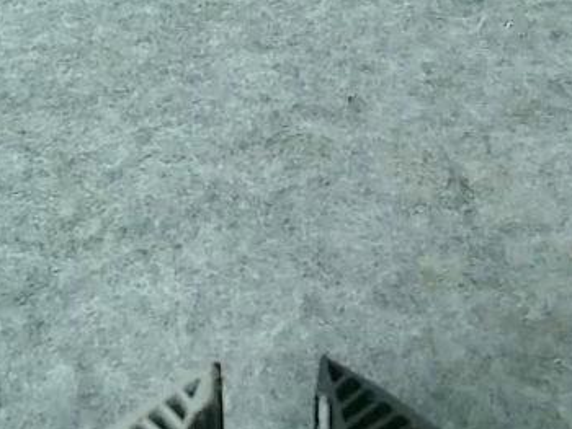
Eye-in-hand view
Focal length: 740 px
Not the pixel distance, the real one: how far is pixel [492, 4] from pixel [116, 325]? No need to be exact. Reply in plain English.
The straight-line distance between pixel [492, 4] and pixel [116, 325] is 191 millimeters.
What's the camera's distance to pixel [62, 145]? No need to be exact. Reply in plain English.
Pixel [62, 145] sits 245 millimeters from the camera.
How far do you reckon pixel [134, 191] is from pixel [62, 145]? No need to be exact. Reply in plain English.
Pixel [62, 145] lies at a distance from pixel [134, 191] of about 32 millimeters.
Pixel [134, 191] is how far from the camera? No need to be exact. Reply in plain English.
Seen from the camera, pixel [134, 191] lies at a depth of 233 millimeters.
